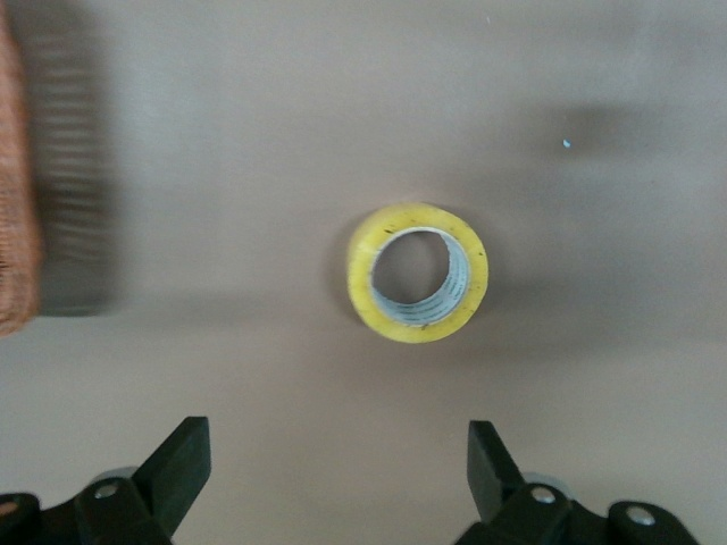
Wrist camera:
(1) Length of the straight line joining the tape near (433,318) and the brown basket near (18,227)? Tell me briefly.
Solution: Just about 30.0 centimeters.
(2) What width must the gripper clear to close on the tape? Tell me briefly.
Solution: My estimate is 11.1 centimeters.
(3) What distance is the tape from the camera at? Tell me briefly.
Solution: Somewhere near 36.2 centimeters.
